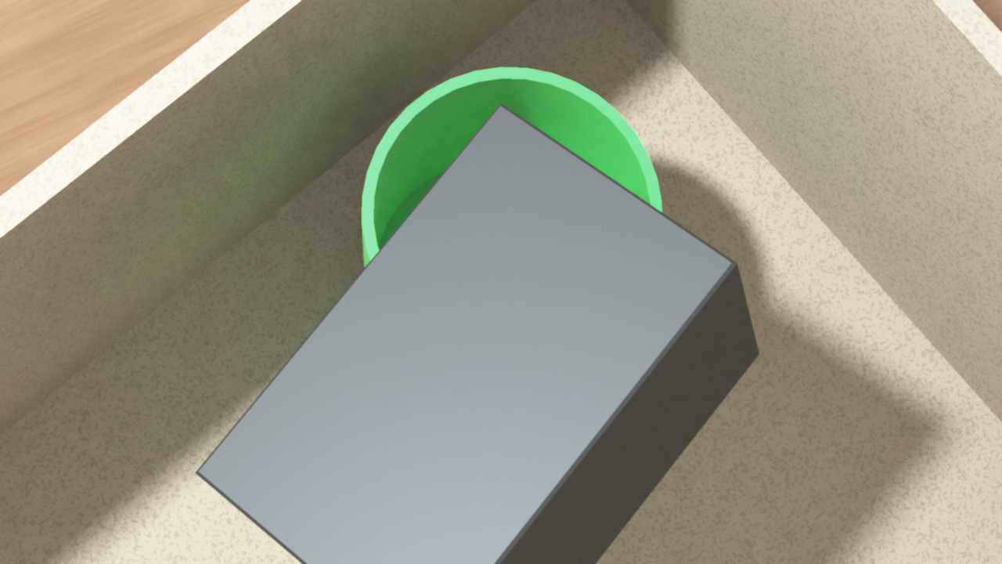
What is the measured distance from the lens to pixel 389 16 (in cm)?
47.0

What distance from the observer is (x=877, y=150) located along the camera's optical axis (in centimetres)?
50.0

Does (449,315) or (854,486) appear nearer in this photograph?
(449,315)

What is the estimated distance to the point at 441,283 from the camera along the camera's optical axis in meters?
0.394

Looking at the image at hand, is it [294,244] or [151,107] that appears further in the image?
[294,244]

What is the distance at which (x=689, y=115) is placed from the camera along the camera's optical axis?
1.901ft

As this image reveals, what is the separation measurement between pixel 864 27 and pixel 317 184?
0.632ft

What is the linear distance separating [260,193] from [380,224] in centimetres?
3.8

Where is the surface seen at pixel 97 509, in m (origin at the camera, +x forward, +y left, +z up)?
(0.545, 0.124, -0.070)

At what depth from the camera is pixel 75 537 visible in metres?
0.543

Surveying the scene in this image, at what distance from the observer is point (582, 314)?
384 millimetres

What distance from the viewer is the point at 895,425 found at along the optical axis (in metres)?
0.566

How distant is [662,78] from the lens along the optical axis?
58.1 centimetres

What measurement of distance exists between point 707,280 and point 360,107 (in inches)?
7.09

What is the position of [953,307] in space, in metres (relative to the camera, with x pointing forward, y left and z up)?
(0.535, -0.136, -0.008)

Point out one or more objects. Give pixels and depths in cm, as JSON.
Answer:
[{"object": "box", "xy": [495, 373], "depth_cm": 38.4}]

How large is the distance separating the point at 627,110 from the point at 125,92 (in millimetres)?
162

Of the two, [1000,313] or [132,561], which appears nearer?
[1000,313]
